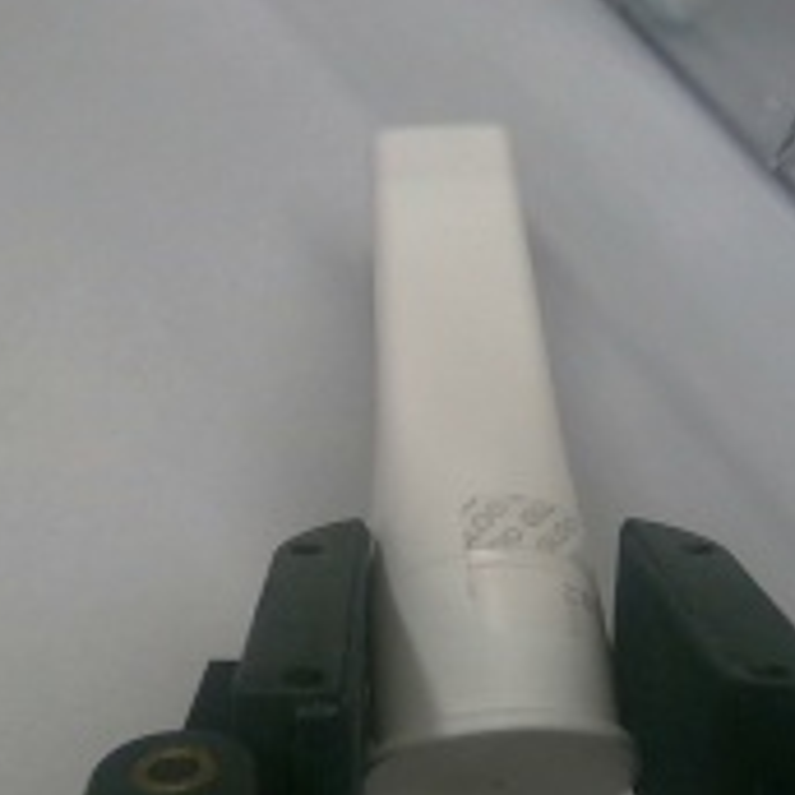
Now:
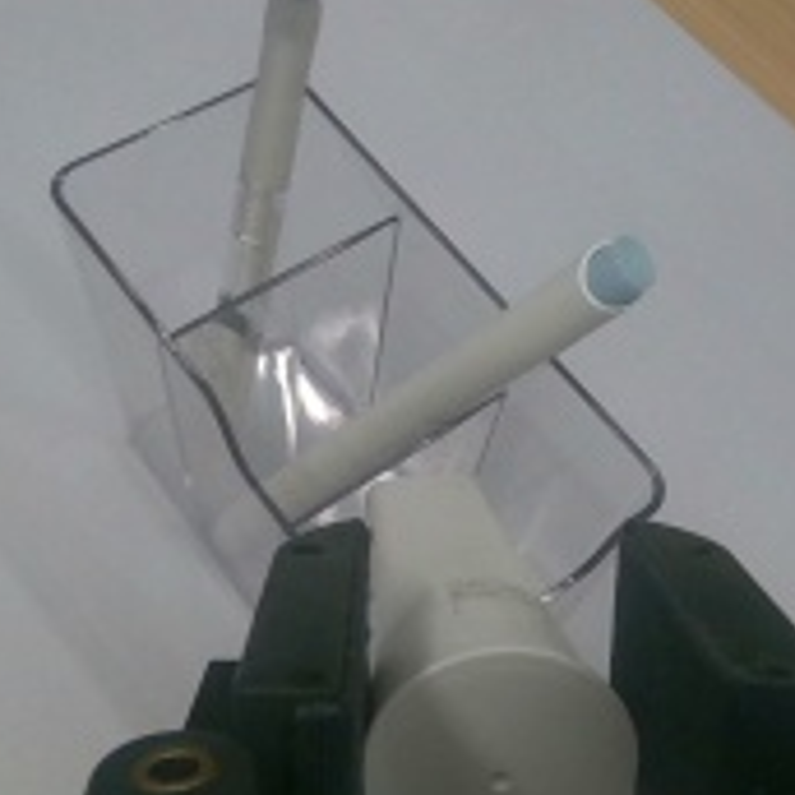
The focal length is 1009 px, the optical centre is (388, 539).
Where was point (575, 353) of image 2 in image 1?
out of view
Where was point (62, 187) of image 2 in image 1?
out of view
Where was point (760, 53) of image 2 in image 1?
out of view
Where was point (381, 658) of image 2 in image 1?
moved
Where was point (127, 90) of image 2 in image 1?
out of view
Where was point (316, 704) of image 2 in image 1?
on the gripper
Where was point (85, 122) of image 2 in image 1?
out of view
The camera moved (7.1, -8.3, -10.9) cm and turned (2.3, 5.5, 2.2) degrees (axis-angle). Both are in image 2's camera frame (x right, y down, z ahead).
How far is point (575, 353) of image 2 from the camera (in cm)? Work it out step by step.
In image 1: out of view, so can't triangulate
Depth by eye: about 32.5 cm
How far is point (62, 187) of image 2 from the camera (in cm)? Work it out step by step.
In image 1: out of view, so can't triangulate
Depth by eye: about 20.4 cm
